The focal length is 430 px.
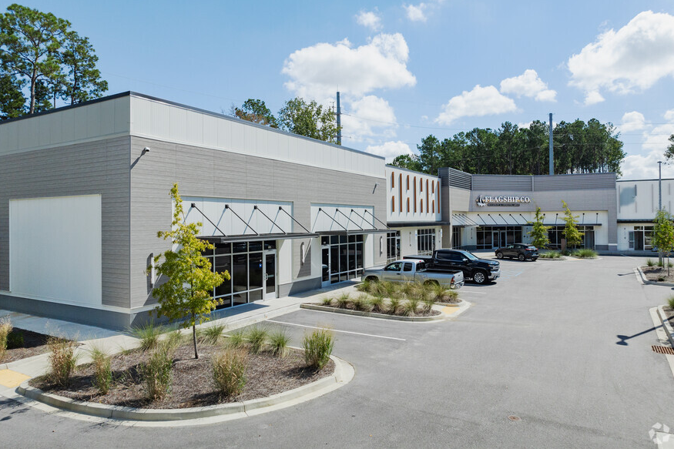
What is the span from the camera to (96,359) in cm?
865

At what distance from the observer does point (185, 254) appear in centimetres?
1004

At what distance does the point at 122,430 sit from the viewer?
7.12 m

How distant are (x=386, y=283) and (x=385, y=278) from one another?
5.61 feet

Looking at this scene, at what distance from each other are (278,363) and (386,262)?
19.4 meters

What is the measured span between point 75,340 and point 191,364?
3.27m

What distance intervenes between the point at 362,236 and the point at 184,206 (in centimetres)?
1283

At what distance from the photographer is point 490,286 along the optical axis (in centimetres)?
2304

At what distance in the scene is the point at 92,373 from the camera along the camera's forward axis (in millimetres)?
9571

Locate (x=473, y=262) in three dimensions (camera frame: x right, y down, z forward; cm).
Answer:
(753, 208, 2389)

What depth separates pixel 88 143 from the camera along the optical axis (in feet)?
47.0

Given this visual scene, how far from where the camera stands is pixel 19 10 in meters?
36.8

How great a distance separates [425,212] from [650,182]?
83.5ft

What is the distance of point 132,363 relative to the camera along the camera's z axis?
9992mm

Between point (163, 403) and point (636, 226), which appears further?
point (636, 226)

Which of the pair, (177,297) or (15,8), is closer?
(177,297)

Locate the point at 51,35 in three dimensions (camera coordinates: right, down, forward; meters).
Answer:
(-25.94, -17.18, 39.38)

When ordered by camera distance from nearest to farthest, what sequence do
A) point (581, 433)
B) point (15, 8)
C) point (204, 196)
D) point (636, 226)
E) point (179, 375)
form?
point (581, 433) < point (179, 375) < point (204, 196) < point (15, 8) < point (636, 226)

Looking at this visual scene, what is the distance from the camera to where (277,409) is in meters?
7.82

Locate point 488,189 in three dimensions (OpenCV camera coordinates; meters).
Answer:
(16.71, -3.82, 47.61)

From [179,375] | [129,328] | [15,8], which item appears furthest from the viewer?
[15,8]

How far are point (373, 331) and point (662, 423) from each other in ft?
25.4

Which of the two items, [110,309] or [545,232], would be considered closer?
[110,309]
